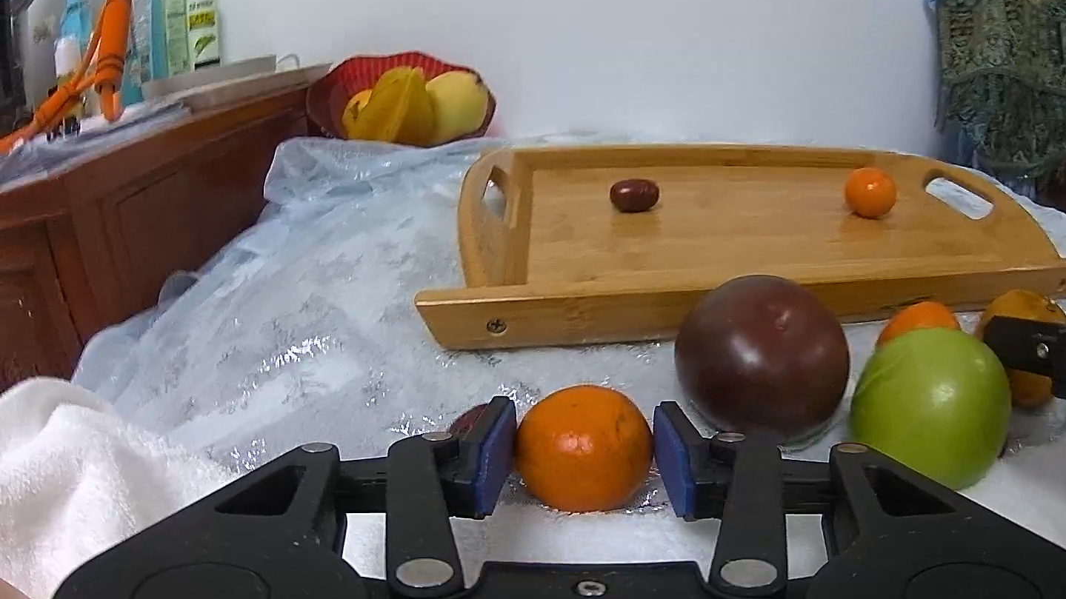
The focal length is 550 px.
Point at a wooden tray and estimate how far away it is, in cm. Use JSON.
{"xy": [726, 212], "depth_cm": 35.1}
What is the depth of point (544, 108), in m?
0.748
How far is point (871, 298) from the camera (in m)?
0.231
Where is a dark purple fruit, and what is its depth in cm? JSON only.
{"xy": [759, 349], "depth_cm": 17.2}
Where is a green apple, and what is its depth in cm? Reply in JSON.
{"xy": [932, 402], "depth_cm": 14.3}
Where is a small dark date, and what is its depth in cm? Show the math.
Location: (635, 195)
Edge pixels: (609, 195), (658, 195)
Size in pixels = 658 - 609 = 49 px
Physical size ≈ 3.2 cm
Distance from the camera = focal length · physical size / size in pixels = 550 · 3.2 / 49 = 35.9 cm
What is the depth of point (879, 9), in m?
0.702
